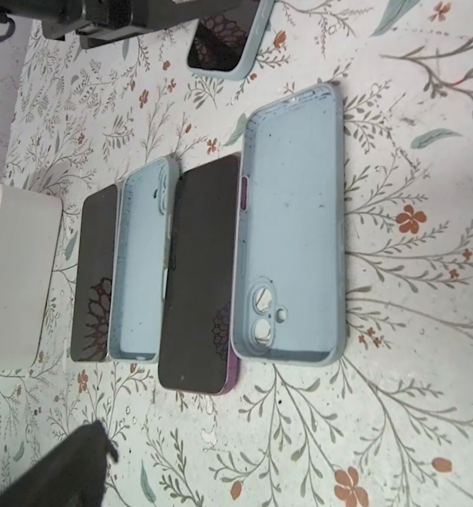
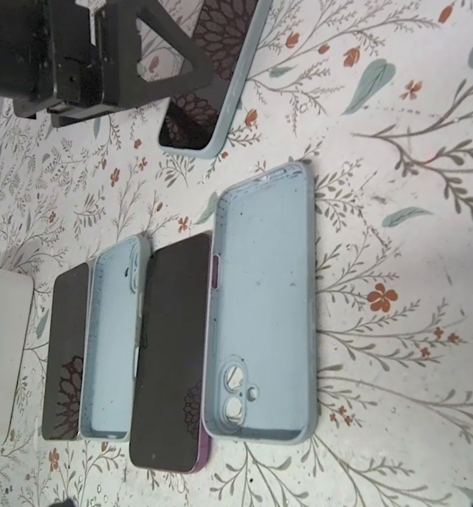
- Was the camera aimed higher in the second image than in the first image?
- yes
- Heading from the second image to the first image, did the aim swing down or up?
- down
